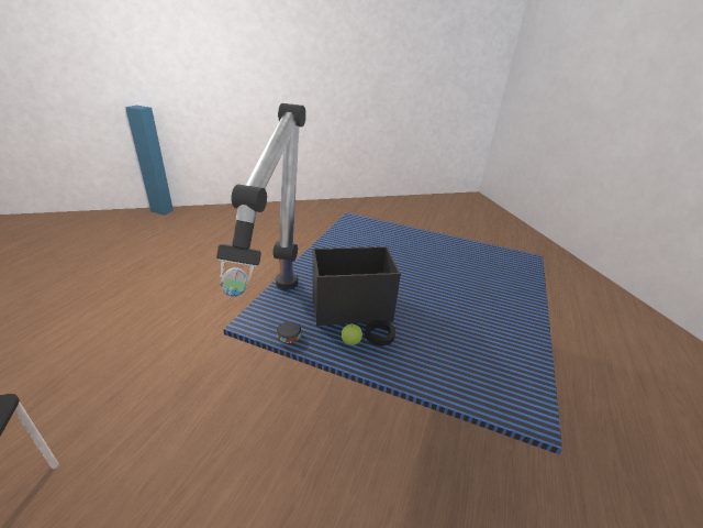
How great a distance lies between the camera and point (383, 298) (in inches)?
53.94

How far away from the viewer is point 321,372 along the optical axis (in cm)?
218.8

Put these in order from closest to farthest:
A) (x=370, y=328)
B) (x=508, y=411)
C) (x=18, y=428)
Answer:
1. (x=508, y=411)
2. (x=370, y=328)
3. (x=18, y=428)

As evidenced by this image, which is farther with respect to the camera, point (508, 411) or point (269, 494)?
point (269, 494)

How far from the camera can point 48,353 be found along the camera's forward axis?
7.166 ft

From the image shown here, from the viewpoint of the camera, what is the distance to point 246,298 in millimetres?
2738

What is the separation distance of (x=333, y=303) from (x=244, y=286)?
1.201 feet

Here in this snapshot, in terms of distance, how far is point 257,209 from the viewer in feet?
3.545

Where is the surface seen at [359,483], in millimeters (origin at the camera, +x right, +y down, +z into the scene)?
(37, 985, 1660)

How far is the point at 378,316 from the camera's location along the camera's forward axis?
4.633 ft

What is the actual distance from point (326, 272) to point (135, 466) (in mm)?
1249

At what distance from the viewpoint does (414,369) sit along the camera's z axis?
1.235 metres

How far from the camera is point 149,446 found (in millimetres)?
1748

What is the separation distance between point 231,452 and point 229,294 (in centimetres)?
106.5

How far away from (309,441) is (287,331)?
81.6 centimetres

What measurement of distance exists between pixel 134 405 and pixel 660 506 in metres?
2.556

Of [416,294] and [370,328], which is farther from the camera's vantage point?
[416,294]

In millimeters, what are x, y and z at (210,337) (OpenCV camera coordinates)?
(-909, 471, 2379)

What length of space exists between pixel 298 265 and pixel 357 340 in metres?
0.587

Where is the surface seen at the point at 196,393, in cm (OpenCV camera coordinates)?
(-84.7, 70.3, 201.2)

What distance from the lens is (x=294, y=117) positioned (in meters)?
1.304

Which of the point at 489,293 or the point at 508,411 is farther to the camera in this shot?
the point at 489,293

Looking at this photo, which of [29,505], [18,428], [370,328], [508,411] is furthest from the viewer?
[18,428]
